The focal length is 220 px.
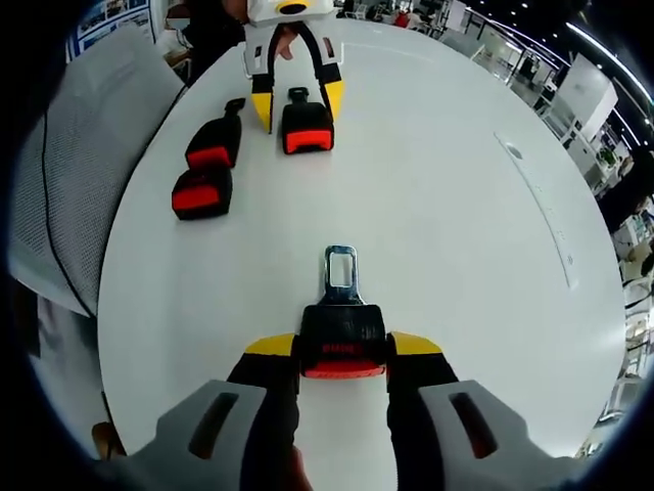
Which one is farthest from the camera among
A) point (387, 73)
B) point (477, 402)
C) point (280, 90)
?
point (387, 73)

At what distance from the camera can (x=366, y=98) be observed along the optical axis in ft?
0.937

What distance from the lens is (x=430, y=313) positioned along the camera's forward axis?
15.5 centimetres

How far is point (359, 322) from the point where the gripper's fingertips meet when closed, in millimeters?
20

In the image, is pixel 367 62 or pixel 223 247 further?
pixel 367 62

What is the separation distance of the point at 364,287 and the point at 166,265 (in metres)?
0.171

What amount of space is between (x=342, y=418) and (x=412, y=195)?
0.206 metres

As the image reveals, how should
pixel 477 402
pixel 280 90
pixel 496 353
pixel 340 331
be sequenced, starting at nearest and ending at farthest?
pixel 477 402 < pixel 340 331 < pixel 496 353 < pixel 280 90

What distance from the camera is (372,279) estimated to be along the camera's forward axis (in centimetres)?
16.3

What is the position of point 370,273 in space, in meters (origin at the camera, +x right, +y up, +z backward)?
(0.028, -0.022, -0.165)

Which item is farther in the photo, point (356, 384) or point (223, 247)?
point (223, 247)

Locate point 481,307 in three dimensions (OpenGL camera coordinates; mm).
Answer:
(136, -58, -160)

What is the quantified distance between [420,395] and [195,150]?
0.779ft

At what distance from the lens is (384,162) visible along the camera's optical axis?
0.223 meters

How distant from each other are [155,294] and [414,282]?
0.721ft

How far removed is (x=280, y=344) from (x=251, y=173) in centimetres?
16.8

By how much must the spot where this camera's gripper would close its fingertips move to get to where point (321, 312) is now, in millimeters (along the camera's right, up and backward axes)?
(-12, 21, -2)

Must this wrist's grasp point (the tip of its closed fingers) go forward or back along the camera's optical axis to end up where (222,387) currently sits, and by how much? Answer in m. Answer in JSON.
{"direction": "back", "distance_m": 0.068}

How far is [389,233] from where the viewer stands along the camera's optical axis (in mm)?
183

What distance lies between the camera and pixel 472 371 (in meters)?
0.134

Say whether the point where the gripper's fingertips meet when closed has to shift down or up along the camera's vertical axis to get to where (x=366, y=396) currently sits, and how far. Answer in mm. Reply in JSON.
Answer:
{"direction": "down", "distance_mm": 45}

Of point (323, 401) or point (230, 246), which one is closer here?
point (323, 401)

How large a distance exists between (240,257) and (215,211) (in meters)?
0.045

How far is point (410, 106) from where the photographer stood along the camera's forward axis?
0.291m

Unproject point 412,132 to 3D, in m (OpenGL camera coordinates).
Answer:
(0.109, 0.156, -0.260)

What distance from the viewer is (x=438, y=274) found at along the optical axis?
171mm

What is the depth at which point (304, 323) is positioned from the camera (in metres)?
0.124
